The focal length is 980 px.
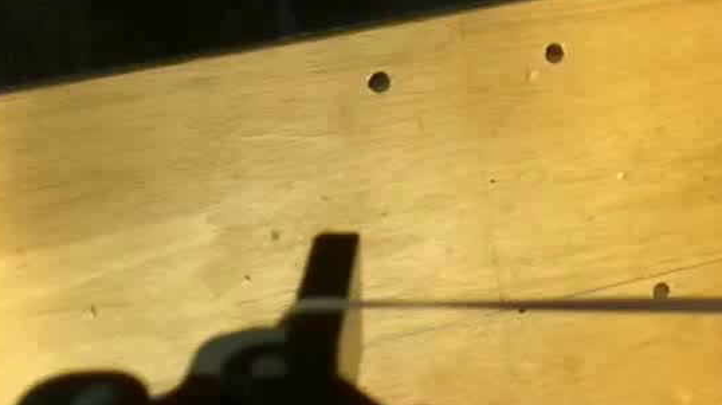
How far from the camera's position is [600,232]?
1.502 ft

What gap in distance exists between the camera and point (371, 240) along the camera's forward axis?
443 millimetres

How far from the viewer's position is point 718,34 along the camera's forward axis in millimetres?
438

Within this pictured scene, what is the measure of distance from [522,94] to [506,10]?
0.039m

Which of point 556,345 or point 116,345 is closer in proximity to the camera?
point 116,345

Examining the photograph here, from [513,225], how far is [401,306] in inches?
2.47

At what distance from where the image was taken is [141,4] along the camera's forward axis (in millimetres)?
1180

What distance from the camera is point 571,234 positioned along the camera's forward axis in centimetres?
45.6

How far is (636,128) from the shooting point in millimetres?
445

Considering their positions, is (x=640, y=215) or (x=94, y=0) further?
(x=94, y=0)

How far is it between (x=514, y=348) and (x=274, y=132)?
0.507 feet

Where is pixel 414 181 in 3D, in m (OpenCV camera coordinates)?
(0.024, -0.010, 0.438)

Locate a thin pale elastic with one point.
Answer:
(717, 306)

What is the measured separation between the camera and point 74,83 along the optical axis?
0.408m

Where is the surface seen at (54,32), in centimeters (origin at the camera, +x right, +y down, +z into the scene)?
(-35.7, -20.1, 117.6)

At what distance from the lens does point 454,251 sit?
1.477 ft

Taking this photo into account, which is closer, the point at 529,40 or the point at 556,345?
the point at 529,40

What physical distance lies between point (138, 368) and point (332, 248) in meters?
0.314
